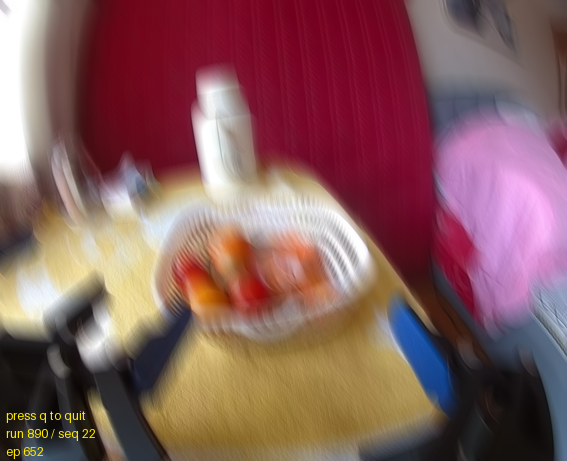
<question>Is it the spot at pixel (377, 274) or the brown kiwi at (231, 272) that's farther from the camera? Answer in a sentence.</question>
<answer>Between the spot at pixel (377, 274) and the brown kiwi at (231, 272), the object deeper in the scene is the spot at pixel (377, 274).</answer>
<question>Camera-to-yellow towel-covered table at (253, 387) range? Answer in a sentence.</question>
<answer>From the viewpoint of this photo, the yellow towel-covered table at (253, 387) is 0.155 m away.</answer>
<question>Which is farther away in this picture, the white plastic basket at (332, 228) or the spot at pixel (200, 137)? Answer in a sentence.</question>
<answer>Of the white plastic basket at (332, 228) and the spot at pixel (200, 137), the more remote from the camera is the spot at pixel (200, 137).</answer>
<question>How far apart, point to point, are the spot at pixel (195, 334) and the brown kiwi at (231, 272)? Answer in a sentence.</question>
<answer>The distance of the spot at pixel (195, 334) from the brown kiwi at (231, 272) is about 0.078 m.</answer>
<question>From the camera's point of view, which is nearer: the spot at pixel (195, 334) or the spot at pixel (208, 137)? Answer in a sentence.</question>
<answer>Out of the spot at pixel (195, 334) and the spot at pixel (208, 137), closest to the camera is the spot at pixel (195, 334).</answer>
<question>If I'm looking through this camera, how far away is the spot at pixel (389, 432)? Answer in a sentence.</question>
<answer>The distance between the lens and the spot at pixel (389, 432) is 0.109 m.</answer>
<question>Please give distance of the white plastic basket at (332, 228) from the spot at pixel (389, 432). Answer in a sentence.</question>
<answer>distance from the white plastic basket at (332, 228) to the spot at pixel (389, 432) is roughly 0.191 m</answer>
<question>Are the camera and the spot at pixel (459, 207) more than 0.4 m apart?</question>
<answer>yes</answer>
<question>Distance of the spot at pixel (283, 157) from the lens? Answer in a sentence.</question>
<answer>From where the picture was taken, the spot at pixel (283, 157) is about 0.980 m away.</answer>
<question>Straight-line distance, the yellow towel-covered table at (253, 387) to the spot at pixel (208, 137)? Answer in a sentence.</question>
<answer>The yellow towel-covered table at (253, 387) and the spot at pixel (208, 137) sit about 0.425 m from each other.</answer>
